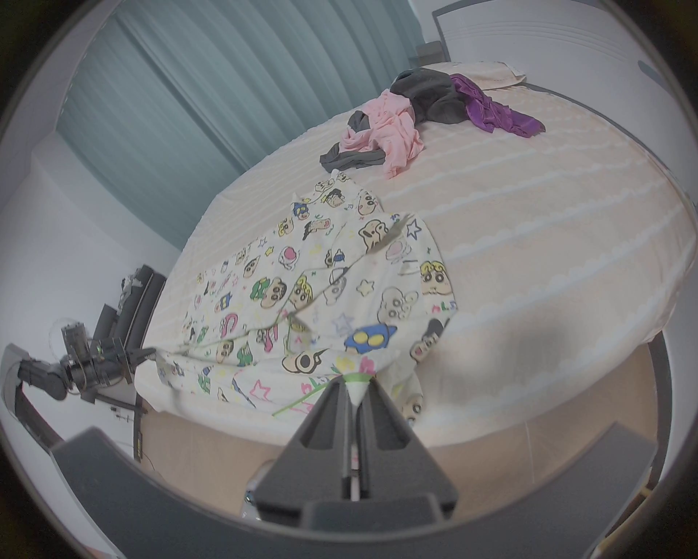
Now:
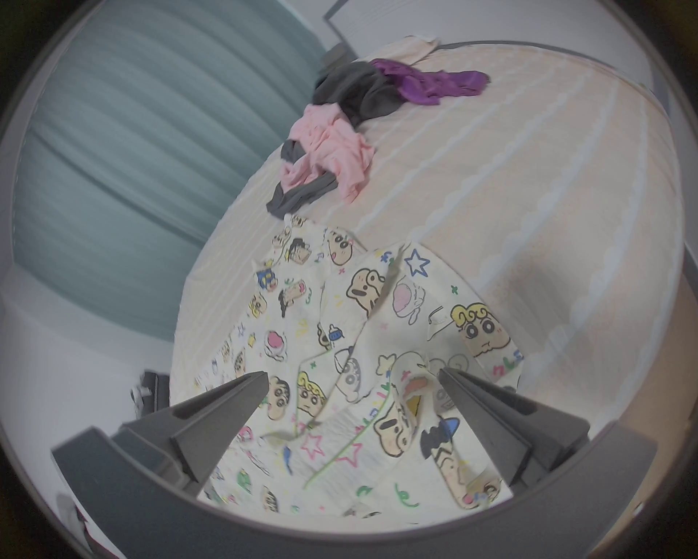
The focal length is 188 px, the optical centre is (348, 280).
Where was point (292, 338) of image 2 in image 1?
[305, 255]
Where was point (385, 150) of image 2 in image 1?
[431, 150]
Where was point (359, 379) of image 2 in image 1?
[342, 291]
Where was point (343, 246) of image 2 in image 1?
[369, 203]
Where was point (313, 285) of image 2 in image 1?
[336, 223]
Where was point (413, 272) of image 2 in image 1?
[408, 234]
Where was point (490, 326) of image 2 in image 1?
[440, 278]
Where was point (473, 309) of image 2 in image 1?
[434, 264]
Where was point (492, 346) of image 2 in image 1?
[437, 291]
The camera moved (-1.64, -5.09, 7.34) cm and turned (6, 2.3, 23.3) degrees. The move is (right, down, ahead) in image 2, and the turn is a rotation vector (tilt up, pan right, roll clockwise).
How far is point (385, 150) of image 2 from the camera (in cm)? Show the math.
Match in image 1: (431, 150)
Lens distortion: too large to triangulate
Estimated depth ≈ 28.5 cm
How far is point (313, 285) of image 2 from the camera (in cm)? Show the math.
Match in image 1: (336, 223)
Lens distortion: small
With the camera's turn undone = (336, 223) rotated by (-6, -2.3, -23.3) degrees = (312, 254)
Parallax in y = 254 − 285 = -31 px
Pixels from centre = 254 − 280 = -26 px
Depth = (focal length × move down − pixels from centre × move ahead) / parallax = (188 × (-5.09) − (-26) × 7.34) / (-31) = (-956.92 − (-190.84)) / (-31) = -766.08 / (-31) = 24.7 cm
